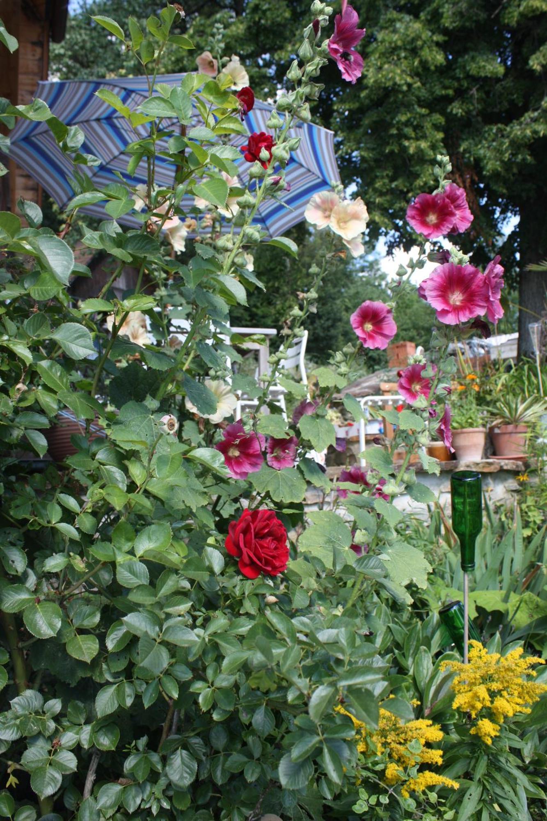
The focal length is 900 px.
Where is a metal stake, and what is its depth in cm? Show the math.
Location: (465, 617)
Edges: (465, 573), (465, 663)
Apparent span = 663 - 573 = 90 px
True span ~ 23.9 cm
Distance = focal length * true span / apparent span = 900 * 23.9 / 90 = 239.0 cm
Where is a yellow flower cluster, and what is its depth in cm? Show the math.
Location: (400, 751)
Edges: (336, 707), (456, 787)
Apparent span = sqrt((456 - 336)**2 + (787 - 707)**2) = 144 px
True span ~ 33.3 cm
Distance = focal length * true span / apparent span = 900 * 33.3 / 144 = 208.1 cm
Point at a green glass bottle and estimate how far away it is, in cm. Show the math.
Location: (466, 512)
Edges: (465, 470), (467, 571)
Apparent span = sqrt((467 - 465)**2 + (571 - 470)**2) = 101 px
True span ~ 27.9 cm
Distance = focal length * true span / apparent span = 900 * 27.9 / 101 = 248.6 cm
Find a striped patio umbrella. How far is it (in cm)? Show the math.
Location: (121, 133)
Edges: (15, 128), (337, 175)
Apparent span = sqrt((337 - 15)**2 + (175 - 128)**2) = 325 px
True span ~ 171.2 cm
Distance = focal length * true span / apparent span = 900 * 171.2 / 325 = 474.1 cm
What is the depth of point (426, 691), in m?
2.49
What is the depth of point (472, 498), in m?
2.48
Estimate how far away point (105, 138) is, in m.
4.72
